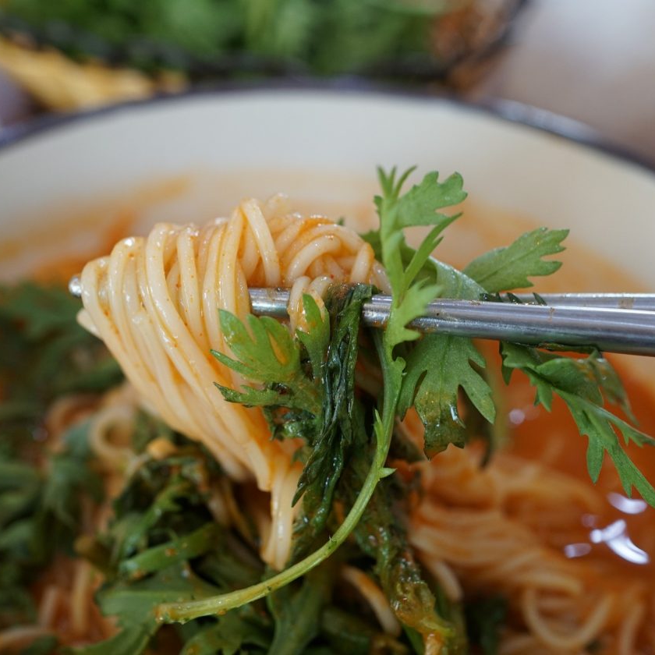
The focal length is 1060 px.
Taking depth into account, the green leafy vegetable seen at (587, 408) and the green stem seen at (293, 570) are two inches apart.
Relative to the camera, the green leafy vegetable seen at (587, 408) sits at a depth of seven inches.
